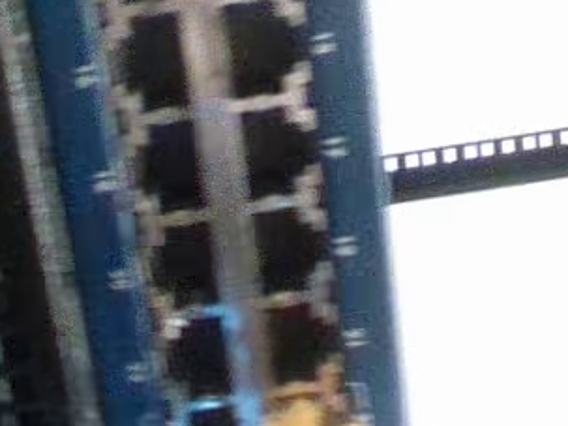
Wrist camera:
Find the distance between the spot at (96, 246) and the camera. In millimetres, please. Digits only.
153
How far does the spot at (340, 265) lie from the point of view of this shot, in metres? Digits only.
0.156
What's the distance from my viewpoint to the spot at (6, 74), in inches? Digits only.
5.4
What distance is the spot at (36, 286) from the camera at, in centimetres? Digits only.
14.5
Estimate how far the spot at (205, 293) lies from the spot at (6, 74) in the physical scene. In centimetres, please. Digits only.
4.0
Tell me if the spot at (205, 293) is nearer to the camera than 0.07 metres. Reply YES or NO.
NO
